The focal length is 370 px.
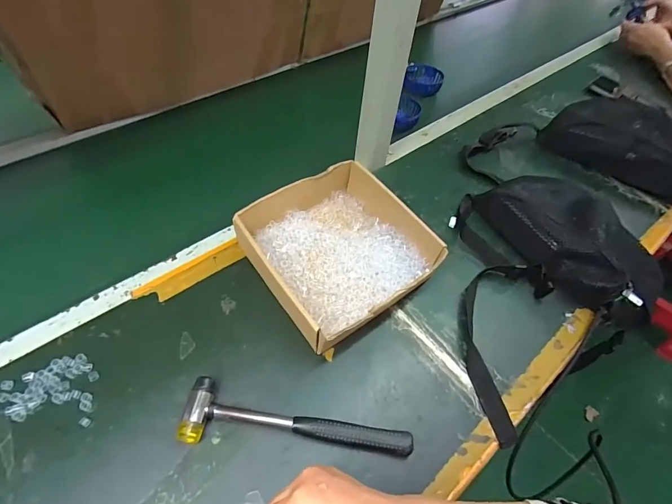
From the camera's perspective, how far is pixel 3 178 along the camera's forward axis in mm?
649

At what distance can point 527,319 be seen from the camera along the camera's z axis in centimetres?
49.7

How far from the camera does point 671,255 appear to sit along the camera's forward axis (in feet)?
4.385

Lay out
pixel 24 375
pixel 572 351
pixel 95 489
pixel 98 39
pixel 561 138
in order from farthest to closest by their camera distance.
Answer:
pixel 561 138
pixel 98 39
pixel 572 351
pixel 24 375
pixel 95 489

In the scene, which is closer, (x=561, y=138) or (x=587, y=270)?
(x=587, y=270)

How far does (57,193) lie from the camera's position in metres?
0.701

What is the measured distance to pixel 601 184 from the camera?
0.652 metres

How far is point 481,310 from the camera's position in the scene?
491mm

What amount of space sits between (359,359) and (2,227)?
0.689 metres

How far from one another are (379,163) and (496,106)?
0.330 metres

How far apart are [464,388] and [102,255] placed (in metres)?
0.739

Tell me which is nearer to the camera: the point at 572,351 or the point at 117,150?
the point at 572,351

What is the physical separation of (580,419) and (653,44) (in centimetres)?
99.0

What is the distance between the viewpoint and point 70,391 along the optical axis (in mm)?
392

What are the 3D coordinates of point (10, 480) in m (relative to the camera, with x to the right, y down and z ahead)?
(-0.305, 0.214, 0.346)

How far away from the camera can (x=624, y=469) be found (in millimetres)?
1004

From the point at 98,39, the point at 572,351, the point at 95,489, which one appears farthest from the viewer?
the point at 98,39

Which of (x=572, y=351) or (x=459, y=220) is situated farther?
(x=459, y=220)

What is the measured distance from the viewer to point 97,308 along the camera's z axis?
0.459 meters

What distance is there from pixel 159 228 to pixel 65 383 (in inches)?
18.85

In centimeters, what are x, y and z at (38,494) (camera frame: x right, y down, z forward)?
(-27.6, 22.4, 34.2)

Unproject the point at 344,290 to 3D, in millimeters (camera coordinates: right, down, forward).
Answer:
(11, 50, 478)

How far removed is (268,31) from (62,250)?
59.3 cm
